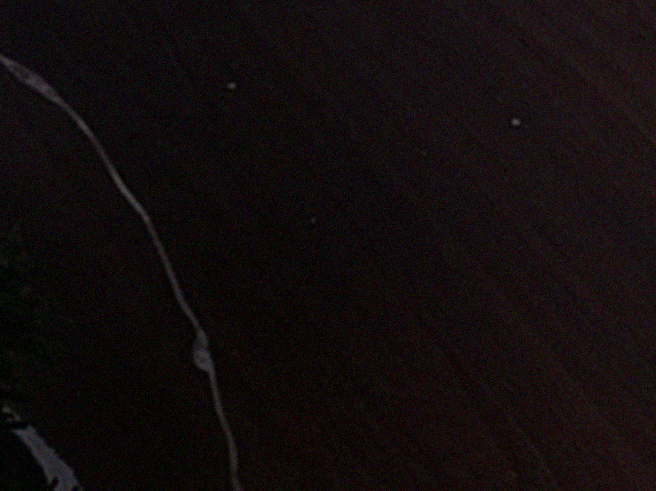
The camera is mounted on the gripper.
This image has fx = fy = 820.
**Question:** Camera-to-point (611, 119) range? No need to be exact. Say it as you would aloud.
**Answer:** thirty-four centimetres

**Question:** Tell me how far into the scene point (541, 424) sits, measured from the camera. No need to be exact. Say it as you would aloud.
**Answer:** twenty-nine centimetres

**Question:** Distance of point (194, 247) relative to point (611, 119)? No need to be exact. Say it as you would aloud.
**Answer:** eighteen centimetres

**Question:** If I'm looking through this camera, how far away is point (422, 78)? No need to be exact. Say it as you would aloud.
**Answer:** thirty-five centimetres

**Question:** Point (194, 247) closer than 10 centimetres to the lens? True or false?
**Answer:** false

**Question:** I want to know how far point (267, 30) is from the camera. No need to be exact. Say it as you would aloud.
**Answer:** thirty-six centimetres

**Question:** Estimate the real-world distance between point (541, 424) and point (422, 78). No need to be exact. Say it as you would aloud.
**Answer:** fifteen centimetres

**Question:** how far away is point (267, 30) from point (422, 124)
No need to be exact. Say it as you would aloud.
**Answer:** eight centimetres

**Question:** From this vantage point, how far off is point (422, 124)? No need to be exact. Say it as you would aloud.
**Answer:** thirty-four centimetres

